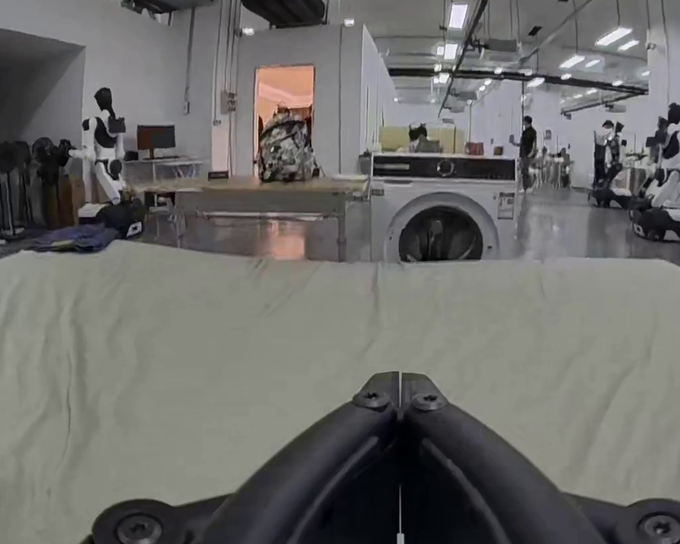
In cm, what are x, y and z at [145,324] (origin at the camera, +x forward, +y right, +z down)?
(63.1, -35.1, 10.3)

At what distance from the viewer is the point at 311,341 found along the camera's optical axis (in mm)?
599

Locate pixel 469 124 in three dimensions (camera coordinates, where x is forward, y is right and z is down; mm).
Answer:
(6824, 2556, -2926)

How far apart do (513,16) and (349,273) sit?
837.7 cm

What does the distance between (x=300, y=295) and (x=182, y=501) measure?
515 mm

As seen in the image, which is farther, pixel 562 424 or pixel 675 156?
pixel 675 156

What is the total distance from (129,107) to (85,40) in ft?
4.161

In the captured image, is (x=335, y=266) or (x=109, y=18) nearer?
(x=335, y=266)

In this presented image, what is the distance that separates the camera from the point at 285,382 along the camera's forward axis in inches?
19.45

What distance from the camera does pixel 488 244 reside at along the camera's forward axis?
4.807 ft

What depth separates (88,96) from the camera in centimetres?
408.5

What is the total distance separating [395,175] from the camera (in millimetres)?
1446

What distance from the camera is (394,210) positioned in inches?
58.72

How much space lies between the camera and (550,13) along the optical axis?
19.420 ft

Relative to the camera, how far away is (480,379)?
0.470 metres

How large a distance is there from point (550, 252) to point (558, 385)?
131.67 inches

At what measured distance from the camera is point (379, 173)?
57.51 inches

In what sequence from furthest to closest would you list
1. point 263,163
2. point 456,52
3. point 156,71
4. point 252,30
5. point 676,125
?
1. point 456,52
2. point 252,30
3. point 156,71
4. point 676,125
5. point 263,163

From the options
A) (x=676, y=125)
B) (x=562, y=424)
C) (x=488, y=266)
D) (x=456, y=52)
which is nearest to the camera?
(x=562, y=424)

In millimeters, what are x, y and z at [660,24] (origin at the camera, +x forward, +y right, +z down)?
(3778, 5369, -4055)

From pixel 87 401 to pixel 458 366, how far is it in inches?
19.81

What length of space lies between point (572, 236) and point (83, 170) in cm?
628.7

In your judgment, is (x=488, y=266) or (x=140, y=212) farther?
(x=140, y=212)
